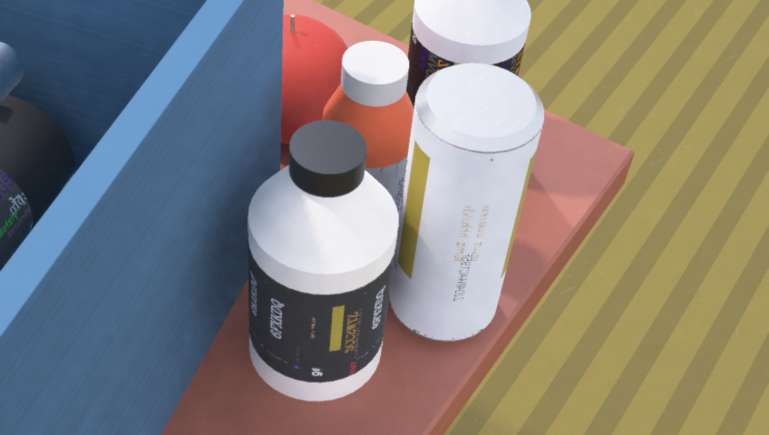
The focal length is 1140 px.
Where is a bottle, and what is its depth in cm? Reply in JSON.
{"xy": [320, 266], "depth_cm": 44.7}
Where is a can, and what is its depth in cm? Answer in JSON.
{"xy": [462, 198], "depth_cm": 46.6}
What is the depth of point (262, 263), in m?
0.460
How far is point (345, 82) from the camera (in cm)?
50.6
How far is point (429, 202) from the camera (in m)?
0.476
